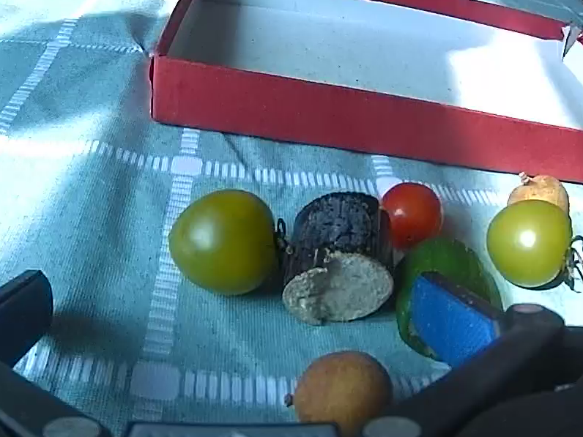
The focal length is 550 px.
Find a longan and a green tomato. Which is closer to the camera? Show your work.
Longan: at (343, 387), depth: about 12.4 cm
Green tomato: at (225, 242), depth: about 16.2 cm
Compare the depths: 12.4 < 16.2
Closer: longan
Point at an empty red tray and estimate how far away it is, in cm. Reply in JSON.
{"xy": [415, 124], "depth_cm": 24.1}
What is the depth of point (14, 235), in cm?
18.3
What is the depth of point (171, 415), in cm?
13.4
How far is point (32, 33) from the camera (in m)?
0.323
